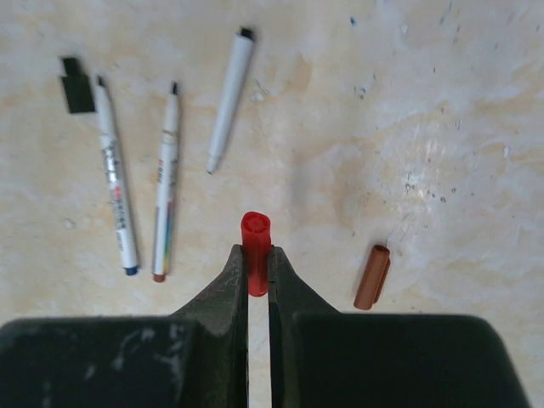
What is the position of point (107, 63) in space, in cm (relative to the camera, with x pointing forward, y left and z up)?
(20.3, 10.1, 8.8)

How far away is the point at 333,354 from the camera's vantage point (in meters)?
0.032

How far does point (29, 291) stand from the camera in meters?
0.277

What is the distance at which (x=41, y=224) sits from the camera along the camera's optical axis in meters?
0.252

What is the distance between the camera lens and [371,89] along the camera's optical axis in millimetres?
179

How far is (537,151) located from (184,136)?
198 millimetres

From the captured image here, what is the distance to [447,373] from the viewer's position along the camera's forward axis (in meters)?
0.030

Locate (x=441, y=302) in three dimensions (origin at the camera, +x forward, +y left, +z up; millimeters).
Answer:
(210, -108, -61)

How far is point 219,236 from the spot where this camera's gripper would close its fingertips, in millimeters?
83

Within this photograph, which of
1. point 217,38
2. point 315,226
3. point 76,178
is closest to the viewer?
point 217,38

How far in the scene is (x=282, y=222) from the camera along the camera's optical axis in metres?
0.213

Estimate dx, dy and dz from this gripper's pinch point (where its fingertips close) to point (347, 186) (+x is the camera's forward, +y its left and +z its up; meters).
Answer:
(0.049, -0.048, 0.032)

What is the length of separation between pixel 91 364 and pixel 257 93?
17.9 cm

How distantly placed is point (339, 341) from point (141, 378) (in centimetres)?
1.9

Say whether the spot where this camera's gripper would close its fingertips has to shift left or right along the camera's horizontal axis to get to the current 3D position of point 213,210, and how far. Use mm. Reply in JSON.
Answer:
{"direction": "left", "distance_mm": 35}

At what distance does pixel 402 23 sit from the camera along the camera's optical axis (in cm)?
16.7

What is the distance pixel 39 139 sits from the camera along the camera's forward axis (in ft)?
0.751

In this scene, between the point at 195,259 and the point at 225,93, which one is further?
the point at 195,259

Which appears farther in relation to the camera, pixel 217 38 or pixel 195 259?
pixel 195 259

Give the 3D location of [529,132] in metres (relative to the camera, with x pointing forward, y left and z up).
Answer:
(0.171, -0.134, 0.039)

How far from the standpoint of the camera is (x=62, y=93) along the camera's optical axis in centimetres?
21.5

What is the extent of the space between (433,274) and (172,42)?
0.209 m

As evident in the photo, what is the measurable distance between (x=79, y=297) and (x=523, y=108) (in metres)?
0.327

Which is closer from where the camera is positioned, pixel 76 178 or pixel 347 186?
pixel 347 186

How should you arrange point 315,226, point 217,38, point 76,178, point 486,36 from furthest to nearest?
1. point 76,178
2. point 315,226
3. point 217,38
4. point 486,36

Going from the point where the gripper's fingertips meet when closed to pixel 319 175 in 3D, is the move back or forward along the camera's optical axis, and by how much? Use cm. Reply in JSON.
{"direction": "forward", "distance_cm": 5.0}

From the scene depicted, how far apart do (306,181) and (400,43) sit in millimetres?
88
